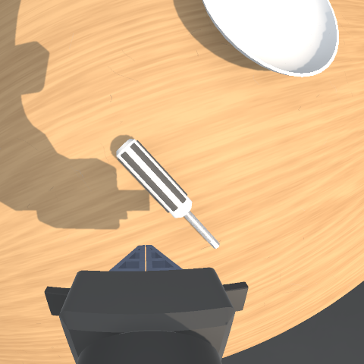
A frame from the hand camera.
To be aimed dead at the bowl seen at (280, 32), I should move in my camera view up.
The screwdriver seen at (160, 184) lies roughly 0.051 m from the fingertips.
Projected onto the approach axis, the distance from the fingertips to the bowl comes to 0.043 m.
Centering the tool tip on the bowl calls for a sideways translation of 0.136 m to the right.
